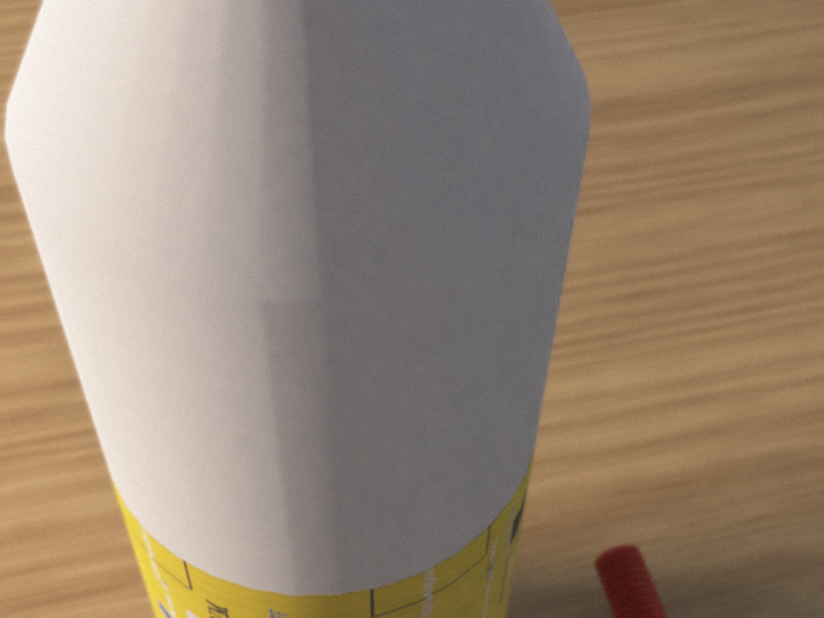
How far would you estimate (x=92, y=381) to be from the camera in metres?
0.179

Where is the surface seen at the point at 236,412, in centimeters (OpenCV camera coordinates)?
(-2.5, 1.5, 16.1)

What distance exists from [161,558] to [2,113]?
1.250 ft

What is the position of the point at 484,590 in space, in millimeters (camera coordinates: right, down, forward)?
(15, 58, 231)

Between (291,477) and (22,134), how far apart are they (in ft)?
0.208

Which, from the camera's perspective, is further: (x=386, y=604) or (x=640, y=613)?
(x=640, y=613)

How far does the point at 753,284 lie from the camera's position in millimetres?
467

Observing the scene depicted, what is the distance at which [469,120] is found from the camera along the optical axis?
5.60 inches

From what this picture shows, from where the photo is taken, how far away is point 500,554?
0.745 ft

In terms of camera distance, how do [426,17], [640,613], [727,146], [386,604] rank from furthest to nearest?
[727,146], [640,613], [386,604], [426,17]

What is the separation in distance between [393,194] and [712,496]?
0.955 feet

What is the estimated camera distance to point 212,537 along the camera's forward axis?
0.626 ft

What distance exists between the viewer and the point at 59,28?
0.146m

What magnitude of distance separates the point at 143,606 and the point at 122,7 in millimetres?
271

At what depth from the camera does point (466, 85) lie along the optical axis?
0.141 meters

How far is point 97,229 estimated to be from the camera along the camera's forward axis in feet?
0.477

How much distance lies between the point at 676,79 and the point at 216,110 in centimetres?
46.4

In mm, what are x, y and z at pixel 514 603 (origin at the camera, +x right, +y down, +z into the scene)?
(34, 97, 368)

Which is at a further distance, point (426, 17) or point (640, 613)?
point (640, 613)

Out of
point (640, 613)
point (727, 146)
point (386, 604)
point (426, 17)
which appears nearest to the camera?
point (426, 17)

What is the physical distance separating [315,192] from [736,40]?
49.9 cm

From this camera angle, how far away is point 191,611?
0.220 meters

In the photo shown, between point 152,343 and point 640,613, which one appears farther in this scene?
point 640,613
